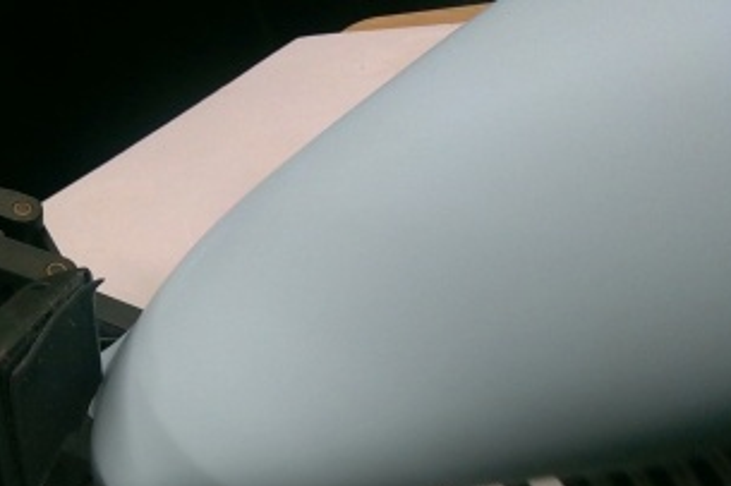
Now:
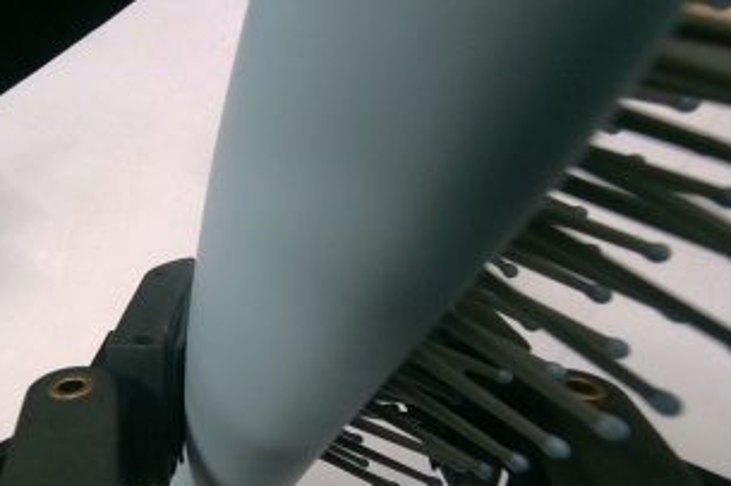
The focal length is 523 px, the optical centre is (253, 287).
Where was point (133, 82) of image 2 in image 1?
[272, 112]
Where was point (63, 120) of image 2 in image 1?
[200, 150]
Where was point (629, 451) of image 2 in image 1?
on the gripper
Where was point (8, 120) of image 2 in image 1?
[143, 158]
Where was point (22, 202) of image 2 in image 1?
[159, 217]
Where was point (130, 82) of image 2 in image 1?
[269, 112]
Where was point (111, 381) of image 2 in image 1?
on the gripper
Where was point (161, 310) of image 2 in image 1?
on the gripper
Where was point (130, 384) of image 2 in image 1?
on the gripper
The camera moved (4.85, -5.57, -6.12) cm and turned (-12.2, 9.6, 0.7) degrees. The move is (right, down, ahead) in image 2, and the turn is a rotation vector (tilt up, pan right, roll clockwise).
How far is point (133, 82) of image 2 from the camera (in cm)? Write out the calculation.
Match in image 1: (272, 112)
Lens distortion: small
Without the rotation = (272, 112) rotated by (12.2, -9.6, -0.7) degrees = (178, -26)
Shift in y = -26 - 82 = -108 px
Pixels from centre = -26 - 287 = -313 px
Depth = (focal length * move down - pixels from centre * move ahead) / shift = (523 * (-5.57) - (-313) * (-6.12)) / (-108) = (-2913.11 - 1915.56) / (-108) = -4828.67 / (-108) = 44.7 cm
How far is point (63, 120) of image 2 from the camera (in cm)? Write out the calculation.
Match in image 1: (200, 150)
Lens distortion: small
Without the rotation = (200, 150) rotated by (12.2, -9.6, -0.7) degrees = (97, 16)
Shift in y = 16 - 120 = -104 px
Pixels from centre = 16 - 287 = -271 px
Depth = (focal length * move down - pixels from centre * move ahead) / shift = (523 * (-5.57) - (-271) * (-6.12)) / (-104) = (-2913.11 - 1658.52) / (-104) = -4571.63 / (-104) = 44.0 cm
